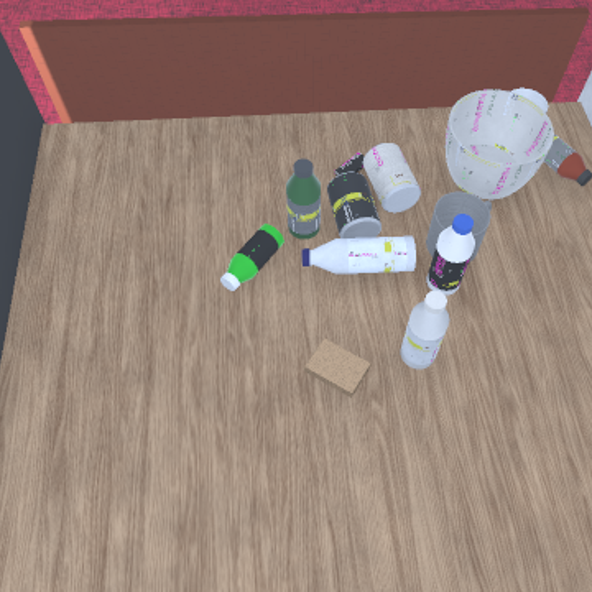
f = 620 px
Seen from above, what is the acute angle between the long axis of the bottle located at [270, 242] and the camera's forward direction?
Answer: ~37 deg
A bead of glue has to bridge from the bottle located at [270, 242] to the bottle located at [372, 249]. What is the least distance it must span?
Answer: ~3.9 centimeters
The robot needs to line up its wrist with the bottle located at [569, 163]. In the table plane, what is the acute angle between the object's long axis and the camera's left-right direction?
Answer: ~55 deg
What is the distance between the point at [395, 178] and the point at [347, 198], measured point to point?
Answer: ~9.5 centimeters
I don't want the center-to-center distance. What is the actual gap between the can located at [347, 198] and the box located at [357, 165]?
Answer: ~3.7 centimeters
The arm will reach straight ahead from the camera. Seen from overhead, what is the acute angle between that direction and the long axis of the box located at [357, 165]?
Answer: ~47 deg
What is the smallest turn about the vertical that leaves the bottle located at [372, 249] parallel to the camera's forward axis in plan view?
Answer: ~90 deg
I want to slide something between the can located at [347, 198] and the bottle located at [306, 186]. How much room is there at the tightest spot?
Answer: ~2.2 centimeters
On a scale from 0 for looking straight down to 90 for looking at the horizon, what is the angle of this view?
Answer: ~31 deg
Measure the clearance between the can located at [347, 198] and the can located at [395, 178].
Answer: ~1.1 centimeters
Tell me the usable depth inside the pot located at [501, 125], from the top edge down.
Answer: ~11.5 centimeters
